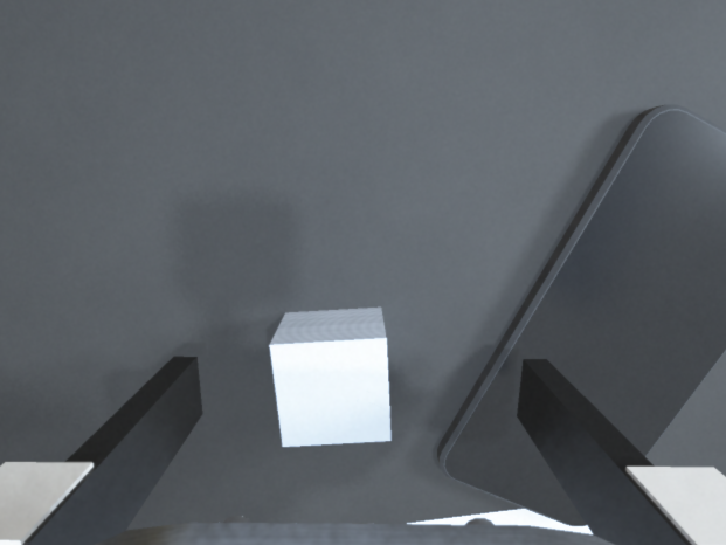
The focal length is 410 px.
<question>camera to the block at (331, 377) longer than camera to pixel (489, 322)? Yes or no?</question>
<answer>no</answer>
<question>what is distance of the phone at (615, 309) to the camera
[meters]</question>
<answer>It's roughly 0.146 meters from the lens.</answer>
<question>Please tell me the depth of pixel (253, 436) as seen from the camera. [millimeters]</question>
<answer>That's 167 millimeters.</answer>
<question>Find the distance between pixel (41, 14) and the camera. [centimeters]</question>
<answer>About 12.8 centimeters.</answer>
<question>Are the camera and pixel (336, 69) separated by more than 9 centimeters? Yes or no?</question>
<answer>yes</answer>
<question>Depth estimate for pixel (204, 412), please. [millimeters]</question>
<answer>164 millimeters from the camera.</answer>
